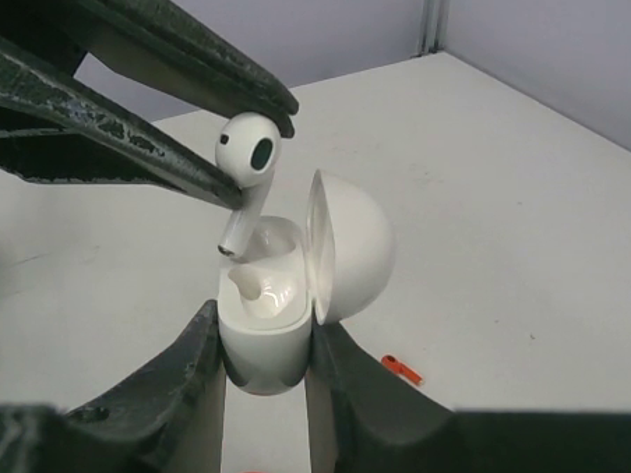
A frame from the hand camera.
Give the depth of pixel [381, 256] relative to the camera. approximately 11.4 cm
What distance separates pixel [113, 240] from the camera? approximately 51.4 cm
Please give distance of pixel [48, 166] from pixel [325, 228]. approximately 7.9 cm
Estimate the camera's range to pixel [552, 200]. approximately 56.8 cm
More than 180 cm between the camera and pixel [344, 64]? Write 1 for yes and 0 for no. 0
Tell me the distance from the camera to pixel [325, 228]. approximately 11.6 cm
How far away does pixel [48, 166] sit from the point where this was shot? approximately 14.0 cm
Is the gap between the camera and pixel [226, 348] smaller than 7 cm? Write 1 for yes and 0 for no. 0
